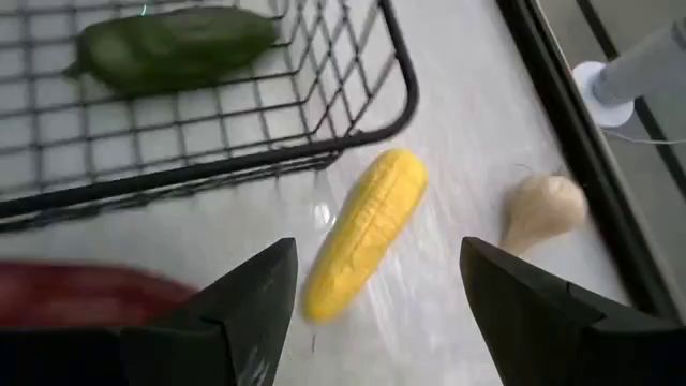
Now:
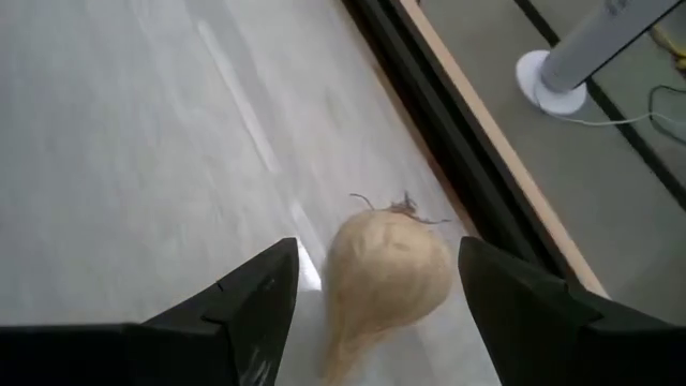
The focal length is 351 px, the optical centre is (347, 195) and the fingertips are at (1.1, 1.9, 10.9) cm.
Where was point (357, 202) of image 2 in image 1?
[521, 170]
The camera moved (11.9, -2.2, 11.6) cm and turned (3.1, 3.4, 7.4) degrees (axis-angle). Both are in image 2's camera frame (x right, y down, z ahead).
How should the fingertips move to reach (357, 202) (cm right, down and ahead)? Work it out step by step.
Same point in image 1: (521, 170)
Lens distortion: small
With the camera's turn undone = (521, 170) rotated by (-3.1, -3.4, -7.4) degrees = (492, 169)
Parallax in x = 492 - 357 = 135 px
Pixels from centre = 492 - 347 = 145 px
Depth = (focal length * move right - pixels from centre * move ahead) / parallax = (351 * 11.9 - 145 * 11.6) / 135 = (4176.9 - 1682) / 135 = 2494.9 / 135 = 18.5 cm
Right of the camera = (x - centre x) * depth / focal length = (357 - 347) * 18.5 / 351 = 0.5 cm
Down from the camera = (y - centre y) * depth / focal length = (202 - 195) * 18.5 / 351 = 0.4 cm
Offset = (right, down, depth) - fingertips = (0.5, 0.4, 18.5) - (1.1, 1.9, 10.9) = (-0.6, -1.5, 7.6) cm
Is that point where the fingertips would close? no
